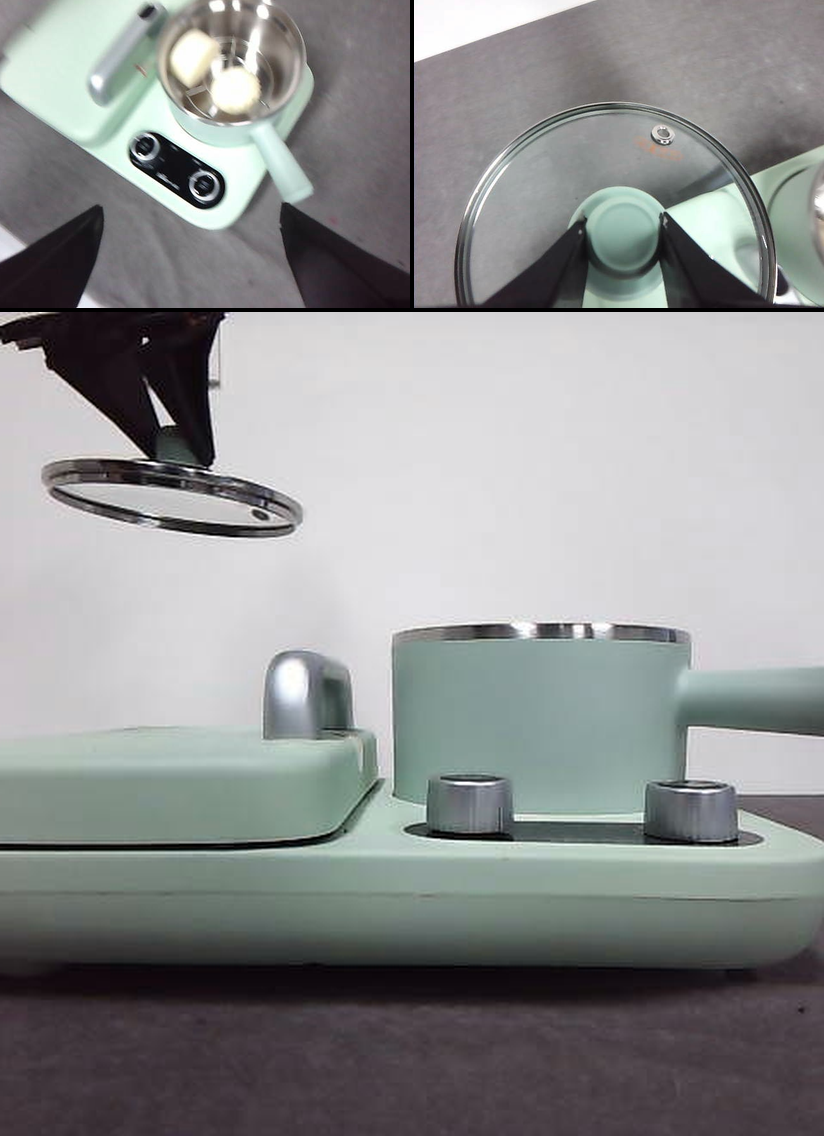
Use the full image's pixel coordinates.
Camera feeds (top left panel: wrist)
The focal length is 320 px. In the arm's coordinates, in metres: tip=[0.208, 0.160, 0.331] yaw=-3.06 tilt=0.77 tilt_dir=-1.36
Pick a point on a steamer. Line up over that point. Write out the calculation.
Steamer: pixel (231, 59)
Where the gripper would land: (218, 253)
Offset right in the picture ≈ 0.024 m
Offset up in the picture ≈ 0.216 m
Picture right, in the arm's axes = (cos(yaw), sin(yaw)) = (cos(-3.06), sin(-3.06)) = (-0.997, -0.082)
Picture up, in the arm's axes = (-sin(yaw), cos(yaw)) = (0.082, -0.997)
Move = offset right × picture right + offset up × picture up = 0.024 × (-0.997, -0.082) + 0.216 × (0.082, -0.997) = (-0.006, -0.217) m
Goal = tip + move = (0.208, 0.160) + (-0.006, -0.217) = (0.202, -0.057) m
Length of the move = √((-0.006)² + (-0.217)²) = 0.217 m
Lined up already (within 0.02 m)? 0.217 ≥ 0.02, so no
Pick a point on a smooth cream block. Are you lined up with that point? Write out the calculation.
Smooth cream block: pixel (193, 56)
Where the gripper would land: (218, 253)
Offset right in the picture ≈ -0.019 m
Offset up in the picture ≈ 0.198 m
Picture right, in the arm's axes = (cos(yaw), sin(yaw)) = (cos(-3.06), sin(-3.06)) = (-0.997, -0.082)
Picture up, in the arm's axes = (-sin(yaw), cos(yaw)) = (0.082, -0.997)
Move = offset right × picture right + offset up × picture up = -0.019 × (-0.997, -0.082) + 0.198 × (0.082, -0.997) = (0.035, -0.196) m
Goal = tip + move = (0.208, 0.160) + (0.035, -0.196) = (0.243, -0.036) m
Length of the move = √(0.035² + (-0.196)²) = 0.199 m
Lined up (within 0.02 m)? 0.199 ≥ 0.02, so no
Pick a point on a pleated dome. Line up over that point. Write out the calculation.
Pleated dome: pixel (235, 90)
Where the gripper would land: (218, 253)
Offset right in the picture ≈ 0.026 m
Offset up in the picture ≈ 0.160 m
Picture right, in the arm's axes = (cos(yaw), sin(yaw)) = (cos(-3.06), sin(-3.06)) = (-0.997, -0.082)
Picture up, in the arm's axes = (-sin(yaw), cos(yaw)) = (0.082, -0.997)
Move = offset right × picture right + offset up × picture up = 0.026 × (-0.997, -0.082) + 0.160 × (0.082, -0.997) = (-0.013, -0.162) m
Goal = tip + move = (0.208, 0.160) + (-0.013, -0.162) = (0.195, -0.002) m
Length of the move = √((-0.013)² + (-0.162)²) = 0.163 m
Lined up already (within 0.02 m)? 0.163 ≥ 0.02, so no
